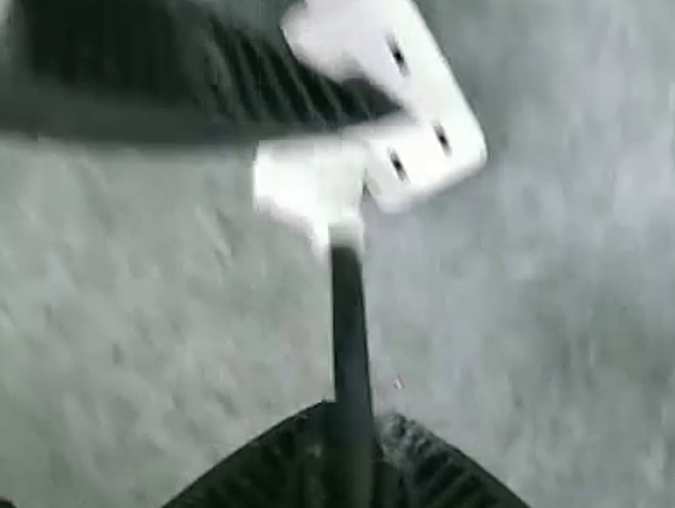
Operator: Tell me how far into the scene pixel (201, 346) sits, measured from the camera. I need it in cm. Number only.
Robot: 21.7
Operator: i need the depth for pixel (185, 194)
I need it in cm. Number only.
Robot: 20.6
Operator: Can you tell how far pixel (256, 249) is from the camera in cm? Number only.
Robot: 21.0
Operator: How far does pixel (209, 246) lie from the point of view of this shot in cm? Number only.
Robot: 21.0
Operator: distance from camera to pixel (16, 415) in cm? Number only.
Robot: 22.3
